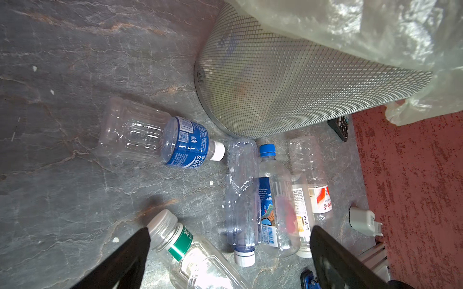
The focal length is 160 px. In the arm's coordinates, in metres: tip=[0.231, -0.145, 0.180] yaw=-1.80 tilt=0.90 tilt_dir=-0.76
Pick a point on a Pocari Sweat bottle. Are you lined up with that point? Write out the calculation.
Pocari Sweat bottle: pixel (142, 134)
Where the gripper would land if it went straight down: (171, 211)
Error right in the picture: about -0.046 m
Error up in the picture: about 0.078 m
Picture right, in the arm's axes = (cos(yaw), sin(yaw)) = (cos(-1.80), sin(-1.80)) = (-0.227, -0.974)
Picture up, in the arm's axes = (-sin(yaw), cos(yaw)) = (0.974, -0.227)
Move = error right * picture right + error up * picture up = -0.046 * (-0.227, -0.974) + 0.078 * (0.974, -0.227) = (0.086, 0.027) m
New position = tip + move = (0.231, -0.145) + (0.086, 0.027) = (0.317, -0.118) m
Length of the move = sqrt(0.086^2 + 0.027^2) = 0.090 m
Lined up (within 0.02 m)? 0.090 >= 0.02, so no
